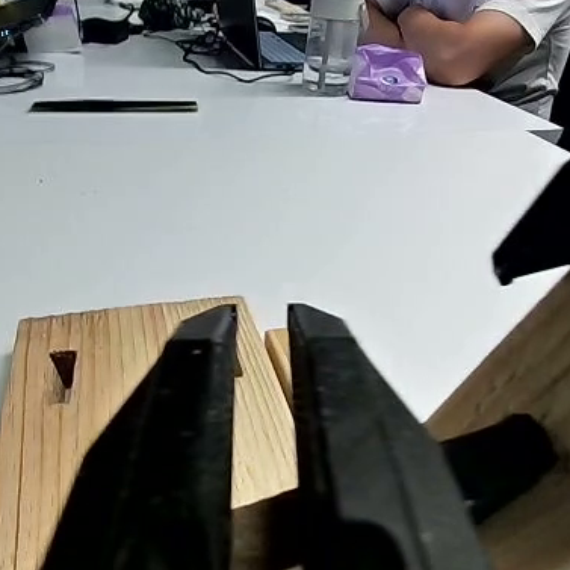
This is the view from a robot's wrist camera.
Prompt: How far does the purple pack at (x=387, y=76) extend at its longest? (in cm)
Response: 12.3 cm

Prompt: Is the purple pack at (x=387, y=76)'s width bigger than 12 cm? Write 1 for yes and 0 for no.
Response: 0

